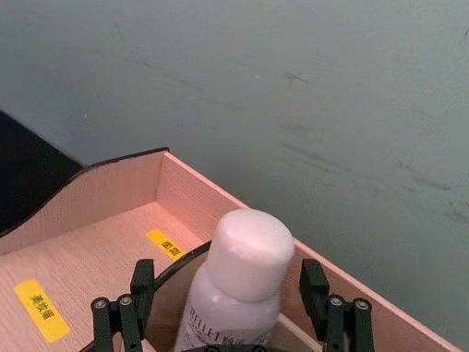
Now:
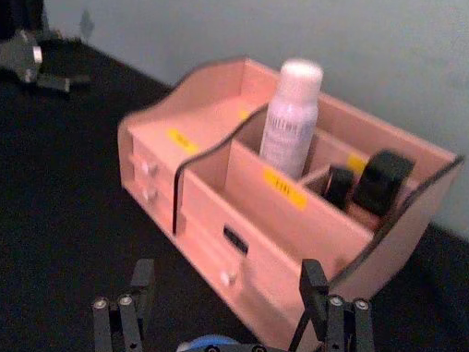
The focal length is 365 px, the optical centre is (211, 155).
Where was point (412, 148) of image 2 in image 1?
[423, 347]
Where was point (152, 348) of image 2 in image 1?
out of view
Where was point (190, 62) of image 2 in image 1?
[96, 131]
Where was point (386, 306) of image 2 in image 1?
out of view
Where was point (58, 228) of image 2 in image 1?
out of view
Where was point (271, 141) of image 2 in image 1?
out of view
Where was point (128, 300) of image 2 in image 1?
on the gripper
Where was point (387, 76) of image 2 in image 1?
[360, 191]
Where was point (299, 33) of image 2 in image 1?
[240, 117]
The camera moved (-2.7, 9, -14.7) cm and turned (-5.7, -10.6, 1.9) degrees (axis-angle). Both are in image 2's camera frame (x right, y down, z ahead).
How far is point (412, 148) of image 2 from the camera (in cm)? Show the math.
Match in image 1: (423, 347)
Lens distortion: small
Without the rotation = (423, 347) rotated by (5.7, 10.6, -1.9) degrees = (518, 317)
Disparity in y = 317 − 148 = 169 px
Pixels from centre = 317 − 155 = 162 px
Depth = (focal length × move down − pixels from centre × move ahead) ÷ disparity = (365 × 9 − 162 × (-14.7)) ÷ 169 = (3285 − (-2381.4)) ÷ 169 = 5666.4 ÷ 169 = 33.5 cm
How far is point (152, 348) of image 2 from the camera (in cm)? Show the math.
Match in image 1: out of view, so can't triangulate
Depth by eye ≈ 29.1 cm
